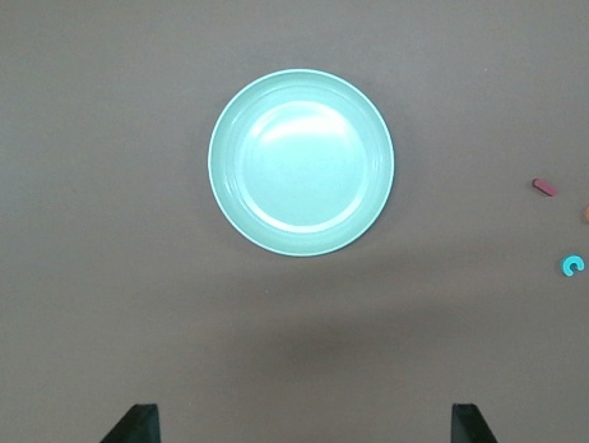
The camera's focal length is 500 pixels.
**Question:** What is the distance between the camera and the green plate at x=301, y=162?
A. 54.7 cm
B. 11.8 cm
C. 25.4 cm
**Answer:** A

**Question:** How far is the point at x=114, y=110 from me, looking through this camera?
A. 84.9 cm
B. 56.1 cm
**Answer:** B

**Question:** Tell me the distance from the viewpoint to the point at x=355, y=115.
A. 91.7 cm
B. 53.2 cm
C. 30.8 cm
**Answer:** B

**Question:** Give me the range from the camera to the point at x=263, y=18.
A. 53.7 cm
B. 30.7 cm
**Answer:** A

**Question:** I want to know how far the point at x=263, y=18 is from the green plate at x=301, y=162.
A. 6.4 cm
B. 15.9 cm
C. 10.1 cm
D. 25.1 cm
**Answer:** B

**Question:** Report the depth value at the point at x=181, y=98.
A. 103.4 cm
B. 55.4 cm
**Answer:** B

